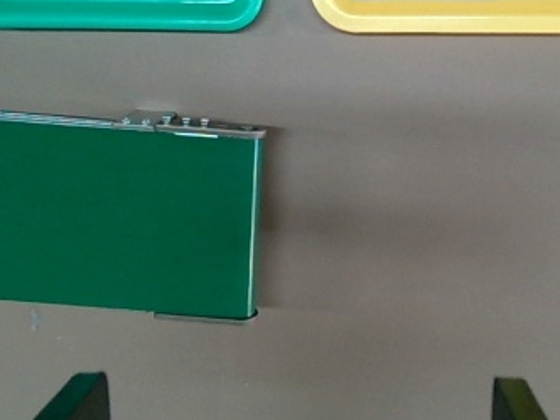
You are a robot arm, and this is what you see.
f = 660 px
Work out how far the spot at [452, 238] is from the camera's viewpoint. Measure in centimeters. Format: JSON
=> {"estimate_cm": 56.7}
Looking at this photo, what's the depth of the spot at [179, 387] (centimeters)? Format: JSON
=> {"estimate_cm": 64.5}
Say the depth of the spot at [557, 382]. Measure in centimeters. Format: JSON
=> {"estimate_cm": 59.7}
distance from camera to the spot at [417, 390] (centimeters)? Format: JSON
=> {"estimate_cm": 61.6}
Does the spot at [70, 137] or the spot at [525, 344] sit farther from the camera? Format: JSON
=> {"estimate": "spot at [525, 344]"}
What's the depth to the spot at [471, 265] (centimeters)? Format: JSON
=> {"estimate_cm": 57.2}
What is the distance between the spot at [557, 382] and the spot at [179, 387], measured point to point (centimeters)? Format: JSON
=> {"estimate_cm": 35.5}
